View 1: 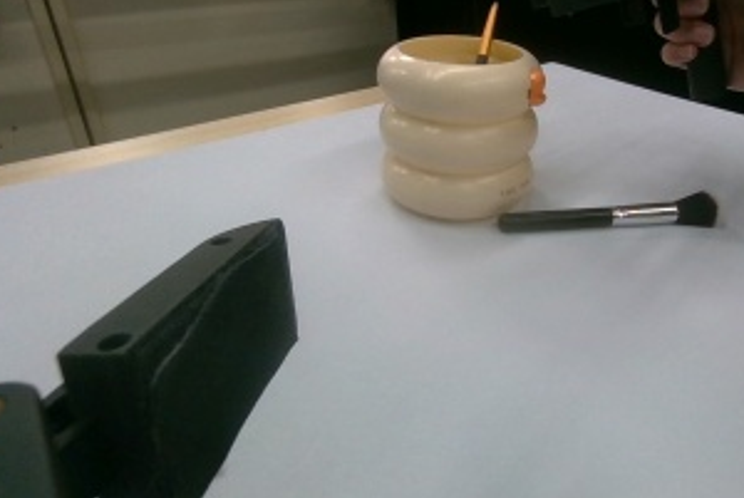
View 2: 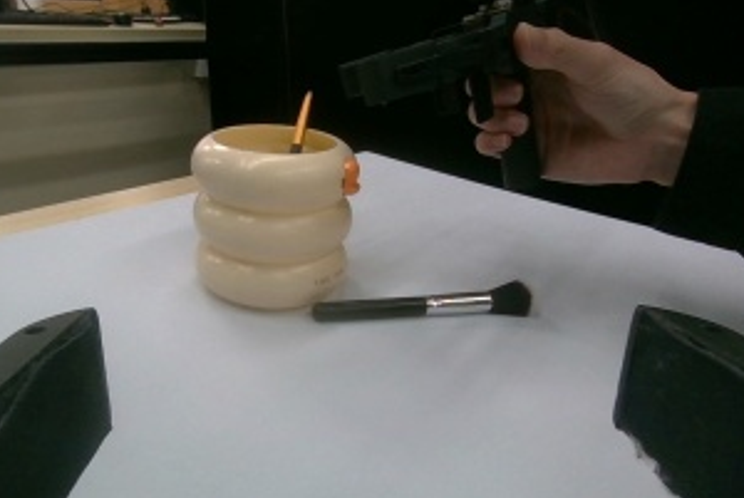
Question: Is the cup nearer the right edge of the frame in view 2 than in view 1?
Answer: no

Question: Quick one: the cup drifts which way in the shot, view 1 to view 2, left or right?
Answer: left

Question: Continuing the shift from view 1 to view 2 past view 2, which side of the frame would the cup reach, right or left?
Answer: left

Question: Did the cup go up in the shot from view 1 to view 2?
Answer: no

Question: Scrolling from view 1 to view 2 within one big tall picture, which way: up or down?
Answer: up

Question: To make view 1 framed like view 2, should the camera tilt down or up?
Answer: up

